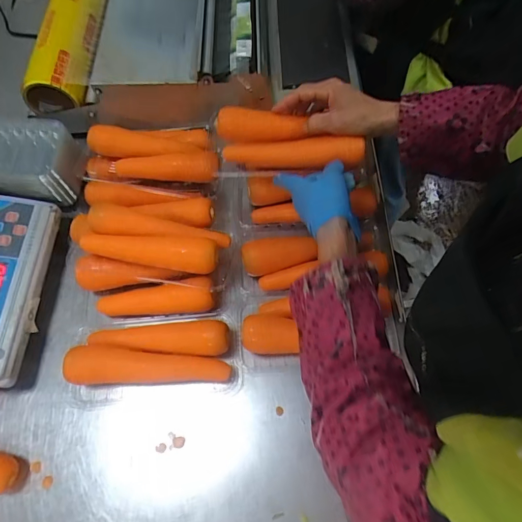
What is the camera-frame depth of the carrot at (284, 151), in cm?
52.5
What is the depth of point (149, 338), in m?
0.509
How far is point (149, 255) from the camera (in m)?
0.524
